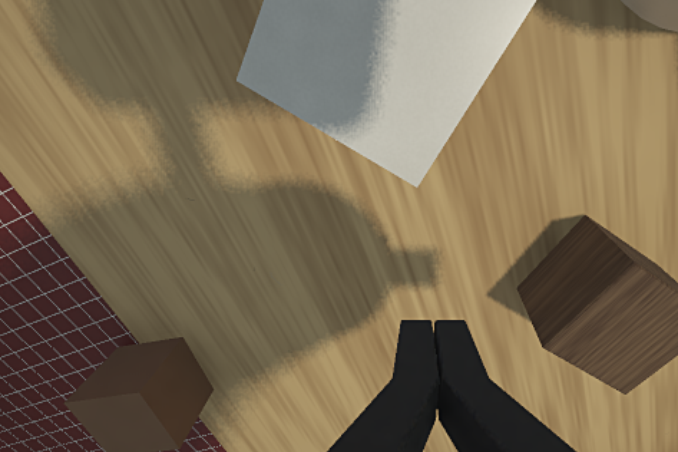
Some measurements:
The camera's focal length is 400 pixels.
Prompt: how far do I still have to push forward to be even with the block at 383,16
Give it in centimetres. Reply in plain English.
Response: 1.6 centimetres more.

Prompt: how far do I still have to push forward to be even with the cube at 142,398
Give it in centimetres. Reply in plain English.
Response: 3.0 centimetres more.

Prompt: how far do I still have to push forward to be even with point 624,161
Give it in centimetres. Reply in plain English.
Response: 5.9 centimetres more.

Prompt: how far do I still have to push forward to be even with the block at 611,307
Give it in centimetres. Reply in plain English.
Response: 2.0 centimetres more.

Prompt: how far do I still have to push forward to be even with point 482,322
Give it in centimetres. Reply in plain English.
Response: 5.9 centimetres more.

Prompt: how far do I still have to push forward to be even with point 277,40
Give it in centimetres. Reply in plain English.
Response: 1.6 centimetres more.

Prompt: left/right + up/down from the gripper's centerline to the block at 383,16
Give it in centimetres. Reply in plain English.
Response: That's 1.2 centimetres to the left and 7.1 centimetres up.

Prompt: Along the gripper's own up/down axis, how far is the cube at 142,398 from the gripper's pointing line, in centimetres? Reply in plain English.
Response: Jog 5.4 centimetres down.

